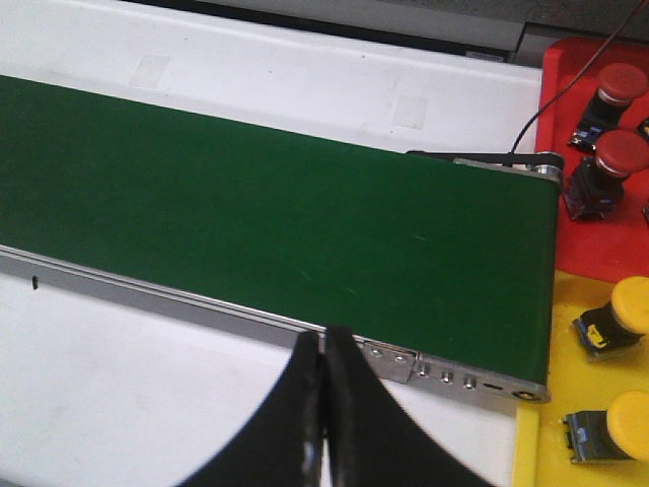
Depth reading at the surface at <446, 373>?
30.8 centimetres.
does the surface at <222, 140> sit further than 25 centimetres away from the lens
Yep.
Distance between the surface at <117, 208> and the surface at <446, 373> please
25.7 centimetres.
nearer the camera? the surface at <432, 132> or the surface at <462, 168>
The surface at <462, 168>.
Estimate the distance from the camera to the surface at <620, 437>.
27.3 centimetres.
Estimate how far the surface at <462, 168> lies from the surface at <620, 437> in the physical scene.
19.6 centimetres.
